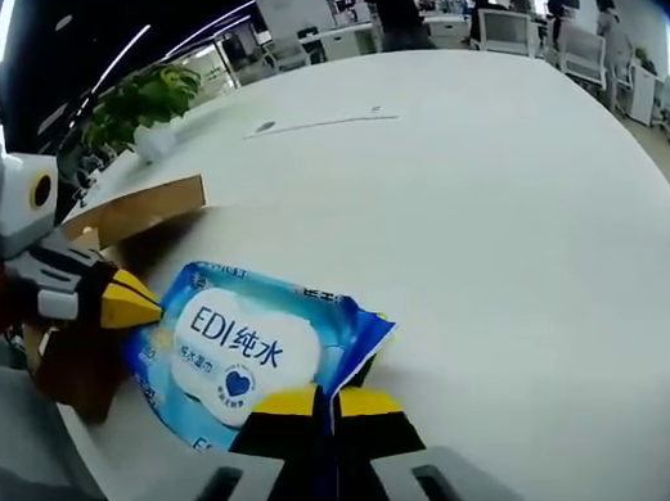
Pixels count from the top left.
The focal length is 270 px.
**Question:** Let me know the depth of the surface at x=327, y=77.
**Answer:** 0.633 m.

**Question:** Need the closer of the surface at x=309, y=228 and the white table seen at x=517, y=220 to the camera.
**Answer:** The white table seen at x=517, y=220.

**Question:** The cardboard shoe box seen at x=125, y=220 is how far from the camera?
**Answer:** 0.205 m.

**Question:** Depth of the surface at x=401, y=213 from the viewer?
**Answer:** 0.223 m.

**Question:** how far is the white table seen at x=517, y=220 from the cardboard shoe box seen at x=125, y=220 in real life
**Answer:** 0.353 m.

**Question:** Give the depth of the surface at x=283, y=260 relative to the camera.
**Answer:** 0.227 m.

**Question:** I want to know how far the surface at x=498, y=398 is from the camera.
**Answer:** 0.113 m.

**Question:** The surface at x=256, y=215 and the surface at x=307, y=53: which is further from the camera?
**Answer:** The surface at x=307, y=53.

